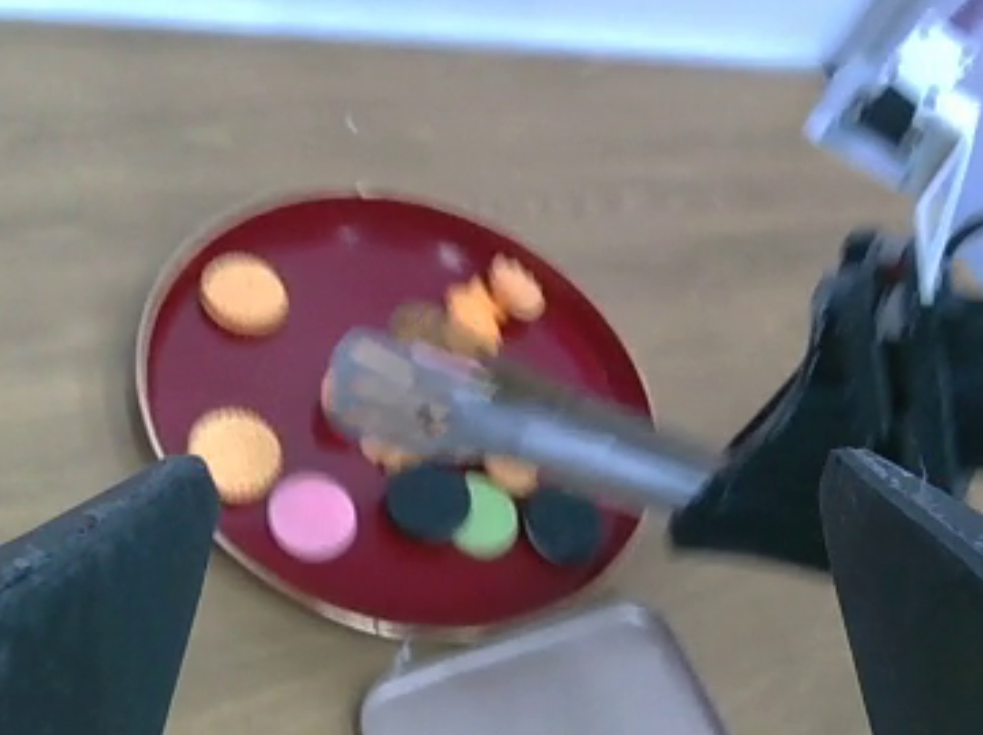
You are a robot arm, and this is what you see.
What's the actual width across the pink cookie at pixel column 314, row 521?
0.044 m.

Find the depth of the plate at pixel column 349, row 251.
0.669 m.

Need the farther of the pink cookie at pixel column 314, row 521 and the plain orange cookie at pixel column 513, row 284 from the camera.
The plain orange cookie.

